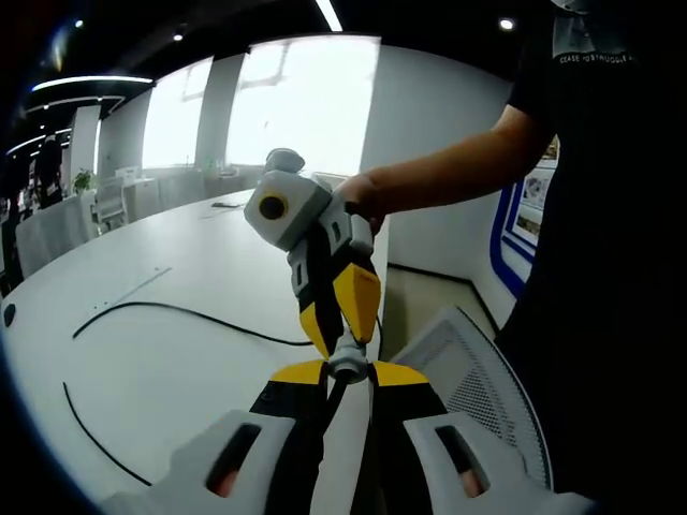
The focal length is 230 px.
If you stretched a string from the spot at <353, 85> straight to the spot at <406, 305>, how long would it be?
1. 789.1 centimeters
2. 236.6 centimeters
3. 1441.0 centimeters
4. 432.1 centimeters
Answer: 2. 236.6 centimeters
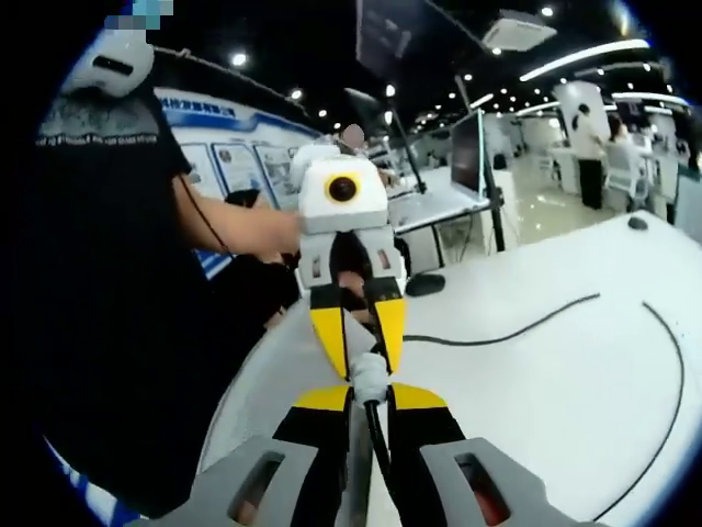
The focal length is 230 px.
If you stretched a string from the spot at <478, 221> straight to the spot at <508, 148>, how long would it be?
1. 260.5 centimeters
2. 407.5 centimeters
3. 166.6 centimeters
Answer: 2. 407.5 centimeters
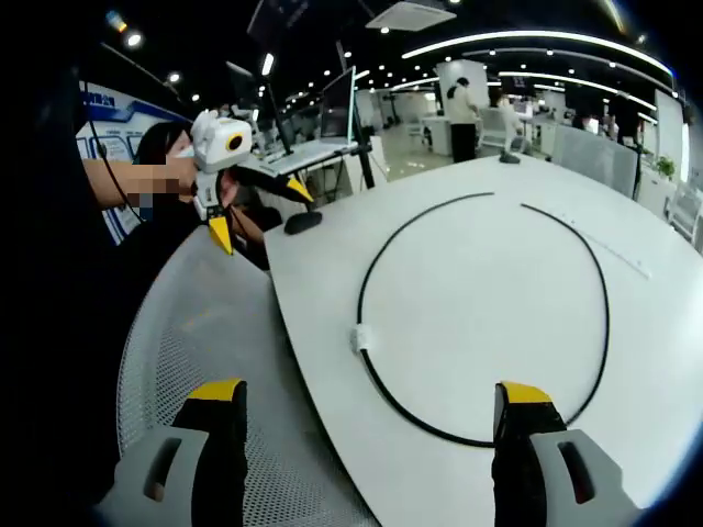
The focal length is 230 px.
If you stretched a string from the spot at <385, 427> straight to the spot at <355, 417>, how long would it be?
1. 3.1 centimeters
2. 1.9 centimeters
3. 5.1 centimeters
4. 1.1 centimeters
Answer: 1. 3.1 centimeters
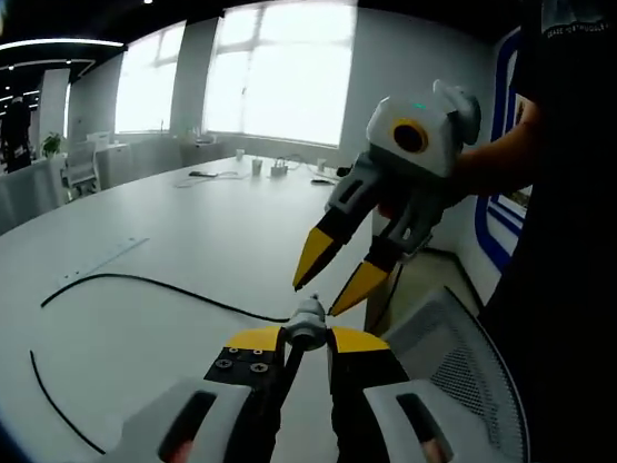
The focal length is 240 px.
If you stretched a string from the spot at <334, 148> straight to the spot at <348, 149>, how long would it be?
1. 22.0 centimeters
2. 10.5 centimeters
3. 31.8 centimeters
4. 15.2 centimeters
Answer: 4. 15.2 centimeters
